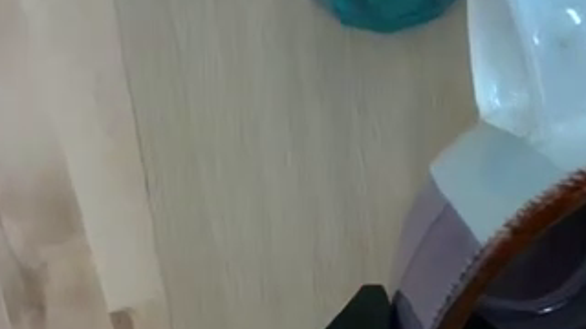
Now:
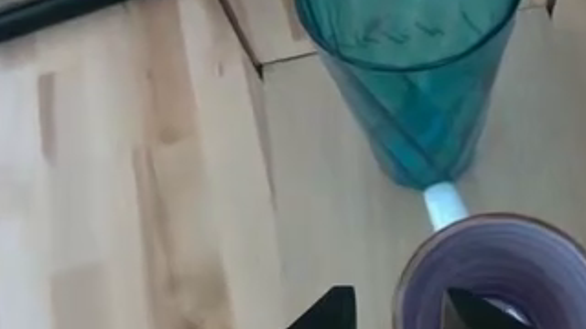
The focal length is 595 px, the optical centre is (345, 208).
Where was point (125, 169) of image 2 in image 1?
out of view
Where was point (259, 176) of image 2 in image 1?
[112, 18]
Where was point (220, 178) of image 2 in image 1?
[49, 25]
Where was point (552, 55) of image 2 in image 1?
out of view
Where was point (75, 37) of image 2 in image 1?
out of view
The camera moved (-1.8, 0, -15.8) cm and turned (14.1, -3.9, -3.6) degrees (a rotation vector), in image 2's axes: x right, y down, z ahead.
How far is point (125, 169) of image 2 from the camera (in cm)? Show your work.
Match in image 1: out of view, so can't triangulate
Estimated depth: about 46.4 cm
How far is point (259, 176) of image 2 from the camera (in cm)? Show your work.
Match in image 1: (112, 18)
Lens distortion: small
Without the rotation = (112, 18) rotated by (-14.1, 3.9, 3.6) degrees = (174, 161)
Parallax in x = 174 - 259 = -85 px
Pixels from centre = 174 - 345 = -171 px
Depth = (focal length * move right - pixels from centre * move ahead) / parallax = (595 * (-1.8) - (-171) * (-15.8)) / (-85) = (-1071 - 2701.8) / (-85) = -3772.8 / (-85) = 44.4 cm
